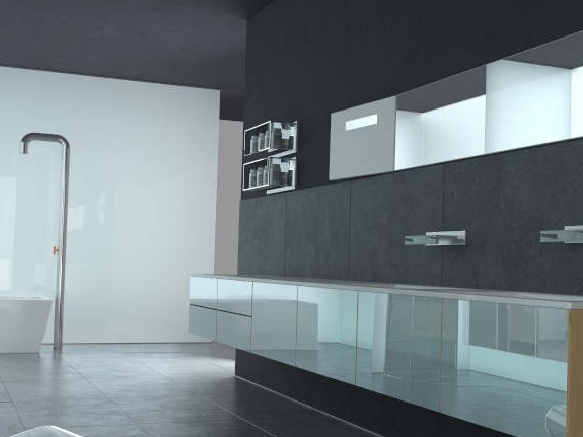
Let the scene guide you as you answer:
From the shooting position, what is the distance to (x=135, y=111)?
13.1m

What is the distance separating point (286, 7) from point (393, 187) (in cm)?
301

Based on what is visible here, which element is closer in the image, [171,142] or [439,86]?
[439,86]

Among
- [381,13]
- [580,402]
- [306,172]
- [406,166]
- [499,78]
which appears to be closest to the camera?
[580,402]

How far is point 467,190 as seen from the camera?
5.35m

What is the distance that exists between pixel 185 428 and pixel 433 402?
109 inches

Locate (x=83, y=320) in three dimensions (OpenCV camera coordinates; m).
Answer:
(-2.90, 1.44, 12.76)

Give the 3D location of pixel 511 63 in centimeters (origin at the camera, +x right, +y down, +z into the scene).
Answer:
(123, -86, 496)

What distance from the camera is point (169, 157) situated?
13.3 meters

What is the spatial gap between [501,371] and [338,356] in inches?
66.1

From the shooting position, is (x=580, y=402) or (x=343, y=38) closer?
(x=580, y=402)

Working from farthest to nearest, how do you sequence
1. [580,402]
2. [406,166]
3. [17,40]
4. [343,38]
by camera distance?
[17,40]
[343,38]
[406,166]
[580,402]

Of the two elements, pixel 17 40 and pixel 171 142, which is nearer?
pixel 17 40

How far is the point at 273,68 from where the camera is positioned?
885 centimetres

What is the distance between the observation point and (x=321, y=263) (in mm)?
7413

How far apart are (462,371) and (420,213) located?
2.06 metres

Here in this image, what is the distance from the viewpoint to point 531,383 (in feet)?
11.4

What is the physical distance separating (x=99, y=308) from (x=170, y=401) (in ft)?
17.7

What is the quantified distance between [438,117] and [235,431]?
2627mm

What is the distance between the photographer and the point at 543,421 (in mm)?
3405

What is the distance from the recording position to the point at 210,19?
9.72 metres

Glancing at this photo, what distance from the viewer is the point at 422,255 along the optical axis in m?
5.84

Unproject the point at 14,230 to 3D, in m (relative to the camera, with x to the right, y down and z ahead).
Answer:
(-3.76, 0.17, 12.48)
